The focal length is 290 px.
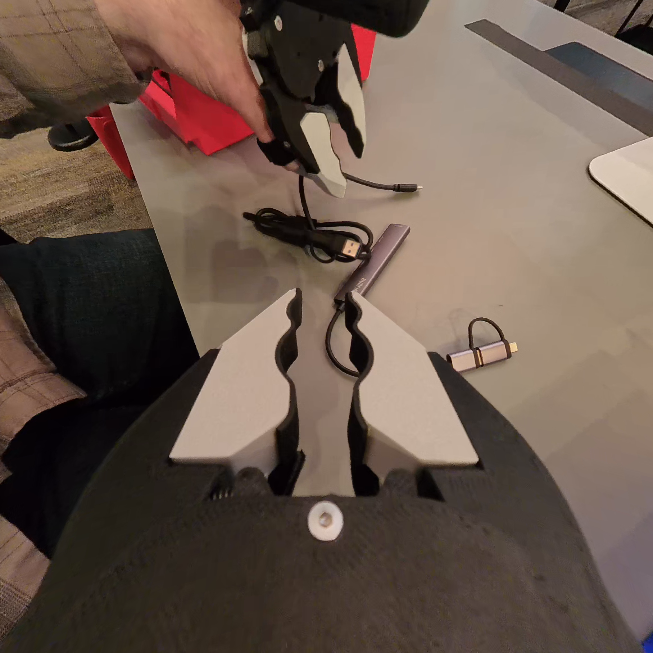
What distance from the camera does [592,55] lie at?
43.9 centimetres

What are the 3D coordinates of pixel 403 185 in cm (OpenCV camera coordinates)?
(8.2, -14.9, 30.4)

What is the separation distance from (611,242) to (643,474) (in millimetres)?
212

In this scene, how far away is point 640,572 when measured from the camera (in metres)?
0.178

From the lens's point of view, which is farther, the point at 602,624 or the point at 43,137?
the point at 43,137

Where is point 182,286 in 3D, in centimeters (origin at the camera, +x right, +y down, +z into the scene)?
(-13.2, -3.7, 26.5)

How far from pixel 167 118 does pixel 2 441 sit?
0.333 metres

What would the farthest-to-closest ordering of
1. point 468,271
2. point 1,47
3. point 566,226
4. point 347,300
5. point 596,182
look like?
1. point 596,182
2. point 566,226
3. point 468,271
4. point 1,47
5. point 347,300

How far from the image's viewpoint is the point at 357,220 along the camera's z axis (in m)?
0.299

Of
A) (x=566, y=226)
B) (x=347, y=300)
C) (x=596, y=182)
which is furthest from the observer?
(x=596, y=182)

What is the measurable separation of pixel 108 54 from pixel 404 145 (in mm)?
293

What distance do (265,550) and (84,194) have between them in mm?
1763

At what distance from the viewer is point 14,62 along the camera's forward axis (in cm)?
16.4

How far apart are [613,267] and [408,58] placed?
418mm

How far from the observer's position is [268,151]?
9.13 inches

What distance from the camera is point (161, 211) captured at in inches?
11.98

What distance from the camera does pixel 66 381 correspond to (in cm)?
26.2

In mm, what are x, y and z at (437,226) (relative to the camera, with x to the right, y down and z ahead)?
(114, -103, 295)

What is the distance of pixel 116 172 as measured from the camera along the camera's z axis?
135.0 cm

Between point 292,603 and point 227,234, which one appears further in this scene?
point 227,234

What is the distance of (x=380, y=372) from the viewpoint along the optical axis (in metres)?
0.086

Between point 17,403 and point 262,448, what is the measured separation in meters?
0.266

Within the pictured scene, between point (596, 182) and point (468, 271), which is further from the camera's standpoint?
point (596, 182)
